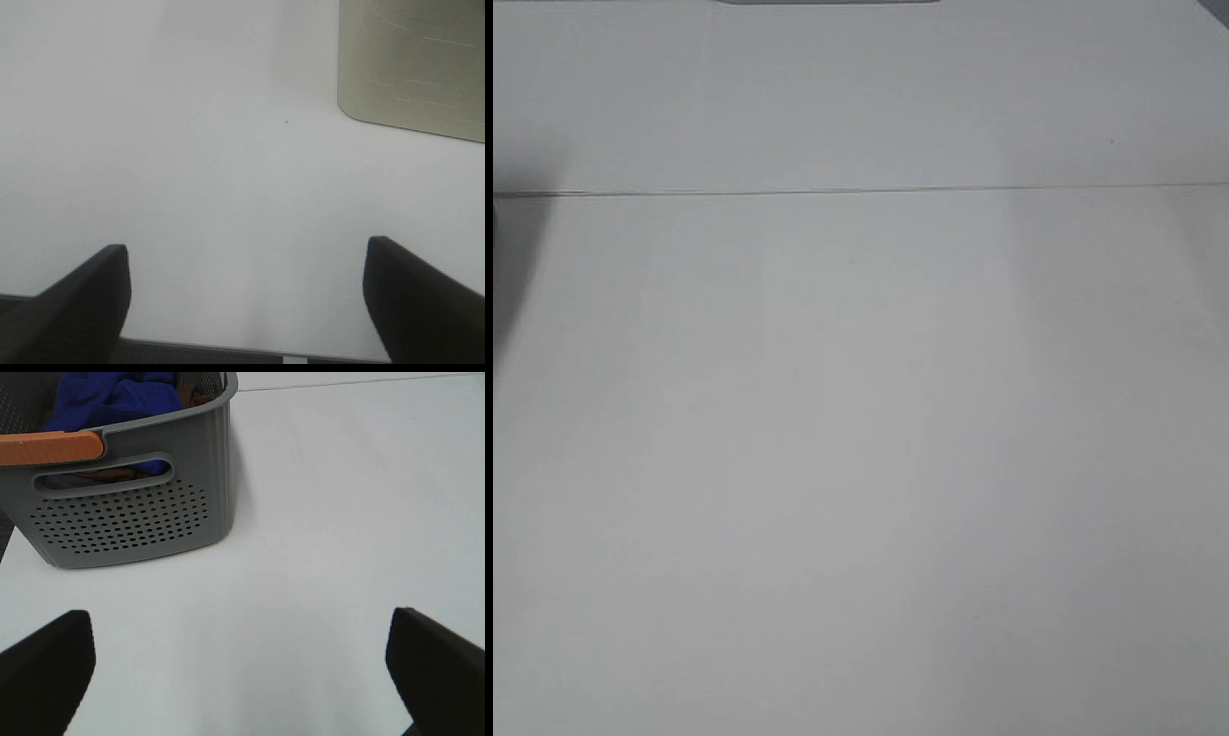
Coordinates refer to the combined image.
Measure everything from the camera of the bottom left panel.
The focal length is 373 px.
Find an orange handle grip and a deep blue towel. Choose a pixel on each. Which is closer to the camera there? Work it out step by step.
Orange handle grip: pixel (49, 448), depth ≈ 29.2 cm
Deep blue towel: pixel (114, 399), depth ≈ 52.4 cm
Compare the depths: 29.2 < 52.4
Closer: orange handle grip
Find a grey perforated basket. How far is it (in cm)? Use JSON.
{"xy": [129, 517], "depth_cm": 38.0}
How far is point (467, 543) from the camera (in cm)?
45.3
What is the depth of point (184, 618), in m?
0.400
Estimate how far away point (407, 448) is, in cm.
57.2
